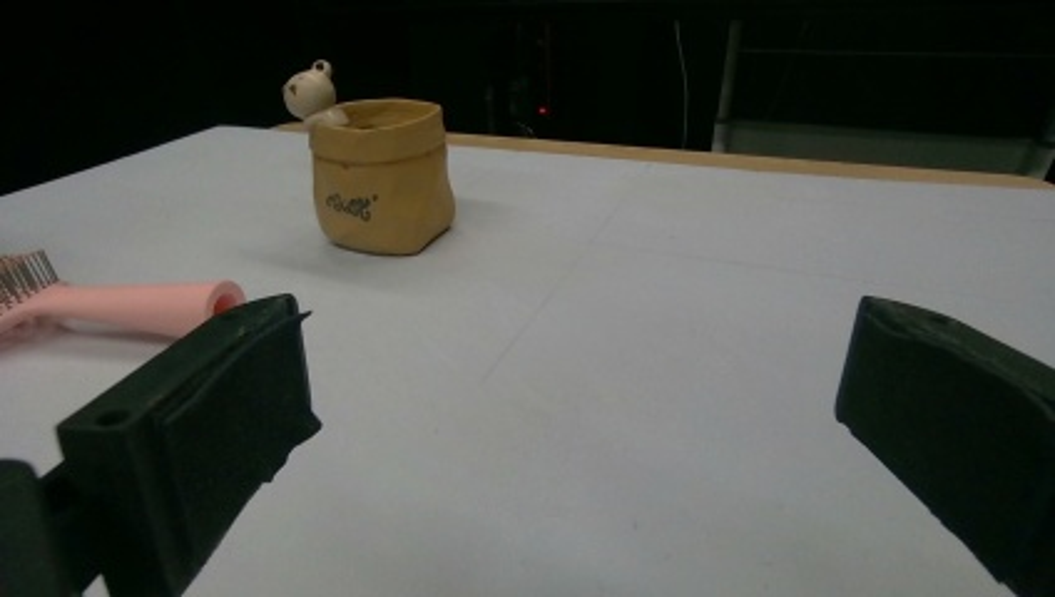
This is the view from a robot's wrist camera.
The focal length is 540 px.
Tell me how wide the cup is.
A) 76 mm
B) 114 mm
A
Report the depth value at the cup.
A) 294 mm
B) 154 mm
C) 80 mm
A
